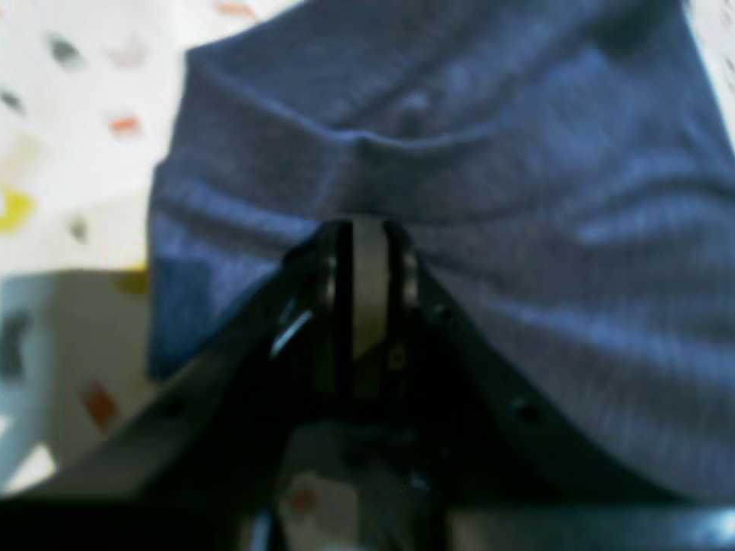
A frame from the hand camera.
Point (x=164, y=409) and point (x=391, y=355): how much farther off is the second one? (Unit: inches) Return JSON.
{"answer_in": 1.5}
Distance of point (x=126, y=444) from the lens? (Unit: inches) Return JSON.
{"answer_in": 2.2}
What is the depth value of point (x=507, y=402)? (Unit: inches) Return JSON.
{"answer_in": 2.6}
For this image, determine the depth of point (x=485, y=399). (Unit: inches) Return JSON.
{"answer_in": 2.6}
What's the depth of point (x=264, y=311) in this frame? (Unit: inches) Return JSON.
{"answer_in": 3.4}
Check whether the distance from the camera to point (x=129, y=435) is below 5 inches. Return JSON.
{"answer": true}
